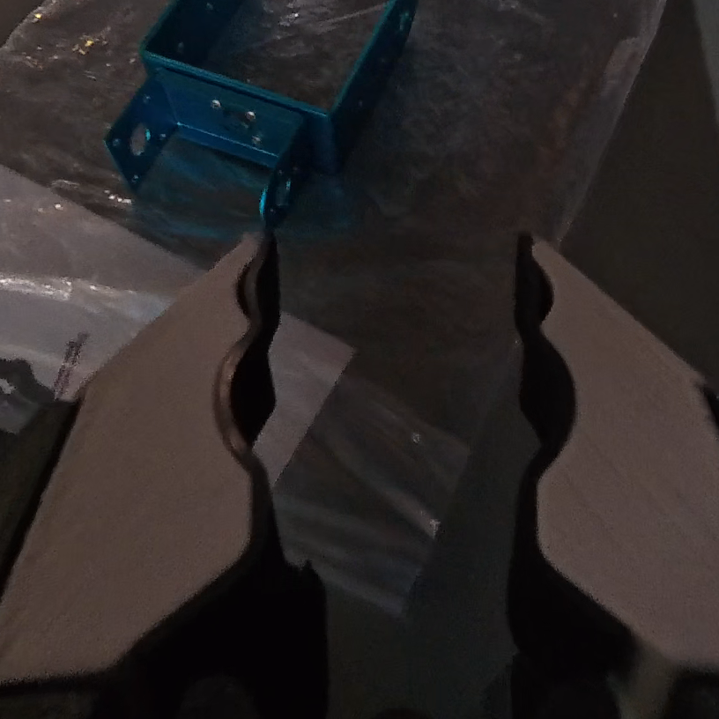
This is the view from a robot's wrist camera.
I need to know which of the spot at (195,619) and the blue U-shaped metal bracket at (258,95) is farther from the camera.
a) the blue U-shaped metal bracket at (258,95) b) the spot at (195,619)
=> a
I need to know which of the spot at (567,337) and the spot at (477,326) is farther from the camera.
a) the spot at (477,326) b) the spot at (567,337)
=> a
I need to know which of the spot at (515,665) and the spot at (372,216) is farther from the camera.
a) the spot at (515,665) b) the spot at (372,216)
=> b
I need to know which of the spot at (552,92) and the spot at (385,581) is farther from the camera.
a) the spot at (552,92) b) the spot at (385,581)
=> a
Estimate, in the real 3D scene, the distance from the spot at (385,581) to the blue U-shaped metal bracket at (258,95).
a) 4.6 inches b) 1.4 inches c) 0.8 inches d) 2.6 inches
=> a
